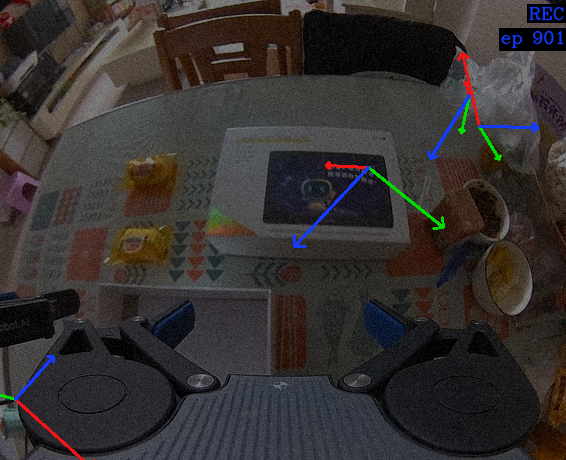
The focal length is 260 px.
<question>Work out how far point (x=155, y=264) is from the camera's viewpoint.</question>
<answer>Roughly 38.2 cm.</answer>
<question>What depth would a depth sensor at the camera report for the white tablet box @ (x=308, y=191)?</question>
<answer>Roughly 32.1 cm.</answer>
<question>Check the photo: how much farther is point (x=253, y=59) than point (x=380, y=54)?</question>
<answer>Roughly 8.5 cm.</answer>
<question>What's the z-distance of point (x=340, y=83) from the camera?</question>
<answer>Roughly 49.0 cm.</answer>
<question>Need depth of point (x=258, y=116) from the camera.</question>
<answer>Roughly 46.6 cm.</answer>
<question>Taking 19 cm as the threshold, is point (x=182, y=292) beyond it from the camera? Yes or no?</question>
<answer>Yes.</answer>
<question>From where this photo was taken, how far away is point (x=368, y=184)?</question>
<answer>Roughly 31.9 cm.</answer>
